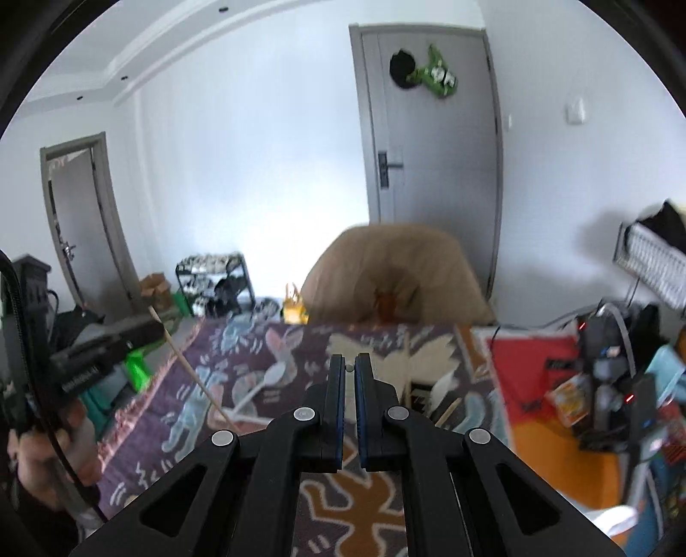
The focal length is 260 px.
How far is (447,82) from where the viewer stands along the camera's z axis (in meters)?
1.069

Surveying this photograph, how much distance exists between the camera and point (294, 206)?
1.725 metres

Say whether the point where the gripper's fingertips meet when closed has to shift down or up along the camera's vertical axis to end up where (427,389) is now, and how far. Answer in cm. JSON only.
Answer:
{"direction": "down", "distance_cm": 7.3}

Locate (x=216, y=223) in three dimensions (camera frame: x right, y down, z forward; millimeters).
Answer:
(-1049, -576, 1886)

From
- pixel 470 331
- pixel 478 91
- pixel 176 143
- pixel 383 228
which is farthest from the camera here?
pixel 176 143

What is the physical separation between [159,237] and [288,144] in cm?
160.7

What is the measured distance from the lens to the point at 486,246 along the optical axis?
1.631 m

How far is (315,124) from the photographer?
1.420m

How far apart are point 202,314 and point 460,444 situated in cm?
243.3

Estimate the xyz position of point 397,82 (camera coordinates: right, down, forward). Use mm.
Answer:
(299, -1276, 1185)

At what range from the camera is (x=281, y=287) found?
2087 millimetres

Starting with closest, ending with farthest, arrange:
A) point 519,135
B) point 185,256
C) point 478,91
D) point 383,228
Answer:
point 383,228 < point 519,135 < point 478,91 < point 185,256

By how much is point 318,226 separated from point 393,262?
1143 millimetres

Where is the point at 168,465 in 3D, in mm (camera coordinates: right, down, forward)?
(-300, 285, 296)

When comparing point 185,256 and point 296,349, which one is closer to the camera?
point 296,349

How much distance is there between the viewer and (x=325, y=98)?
4.324 feet

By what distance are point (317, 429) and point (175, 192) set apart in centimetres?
244.2

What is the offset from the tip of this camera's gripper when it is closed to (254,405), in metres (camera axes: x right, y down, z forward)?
(-0.166, 0.161, 0.294)

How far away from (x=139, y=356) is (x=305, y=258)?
56.29 inches

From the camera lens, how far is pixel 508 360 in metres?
0.451

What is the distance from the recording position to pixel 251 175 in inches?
64.99

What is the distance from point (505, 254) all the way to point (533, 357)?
4.124ft

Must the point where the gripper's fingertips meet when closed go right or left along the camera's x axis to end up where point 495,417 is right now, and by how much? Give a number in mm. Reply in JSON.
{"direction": "right", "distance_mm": 235}

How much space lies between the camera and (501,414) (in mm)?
342

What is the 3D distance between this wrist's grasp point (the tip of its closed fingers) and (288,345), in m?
0.464

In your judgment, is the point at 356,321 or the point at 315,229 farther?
the point at 315,229

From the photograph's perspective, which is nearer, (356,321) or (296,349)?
(296,349)
